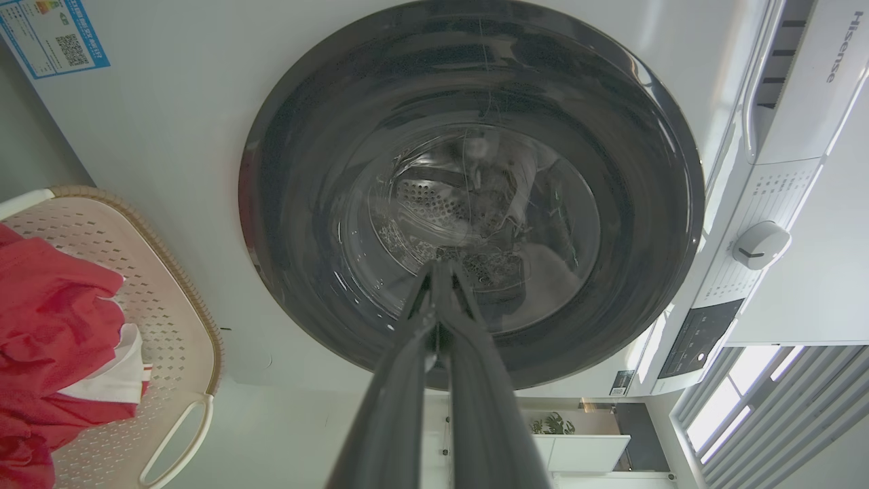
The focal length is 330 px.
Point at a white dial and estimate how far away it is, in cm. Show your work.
Position in the image: (761, 244)
Edges: (747, 229), (774, 260)
Apparent span = √((774 - 747)² + (260 - 229)²) = 41 px
True span ≈ 4.5 cm
Distance from the camera = focal length · true span / apparent span = 330 · 4.5 / 41 = 36.2 cm
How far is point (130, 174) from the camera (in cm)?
38.3
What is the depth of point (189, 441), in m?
0.410
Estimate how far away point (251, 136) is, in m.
0.312
